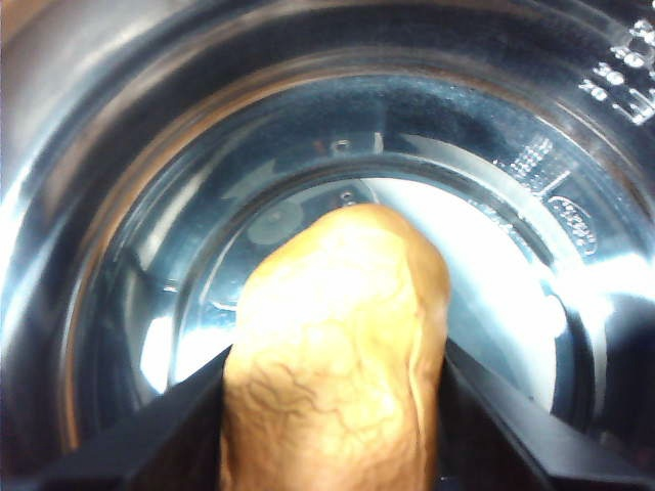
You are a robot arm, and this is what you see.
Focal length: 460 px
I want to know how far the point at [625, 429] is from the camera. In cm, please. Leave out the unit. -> 13.1
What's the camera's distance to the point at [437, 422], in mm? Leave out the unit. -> 105
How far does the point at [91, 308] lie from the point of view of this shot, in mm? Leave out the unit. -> 150
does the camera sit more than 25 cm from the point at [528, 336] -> nope
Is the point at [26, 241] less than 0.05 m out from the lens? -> nope
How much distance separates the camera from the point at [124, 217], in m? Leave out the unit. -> 0.150
